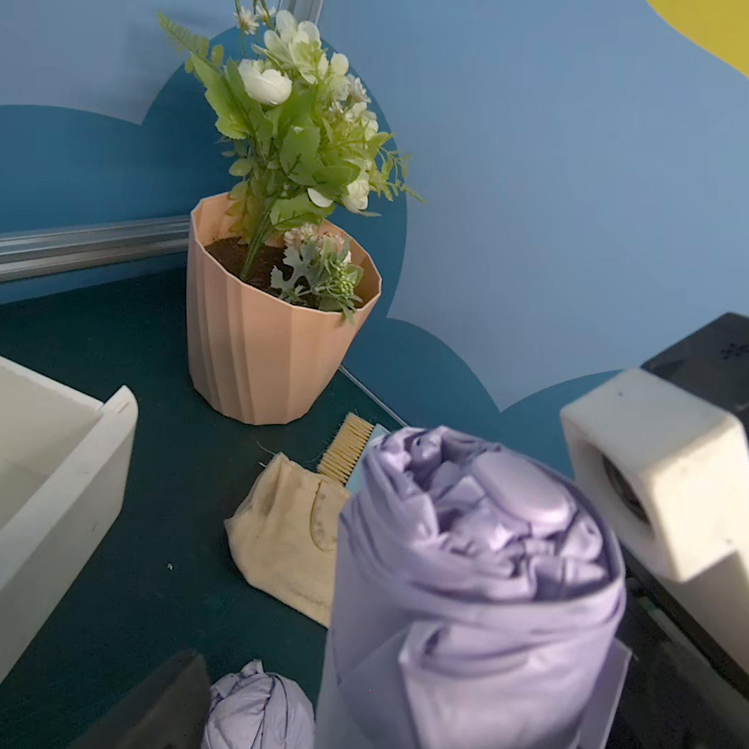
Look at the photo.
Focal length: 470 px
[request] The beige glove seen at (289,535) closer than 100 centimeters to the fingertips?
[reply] yes
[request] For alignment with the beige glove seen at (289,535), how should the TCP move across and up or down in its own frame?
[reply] left by 14.0 centimeters, down by 24.3 centimeters
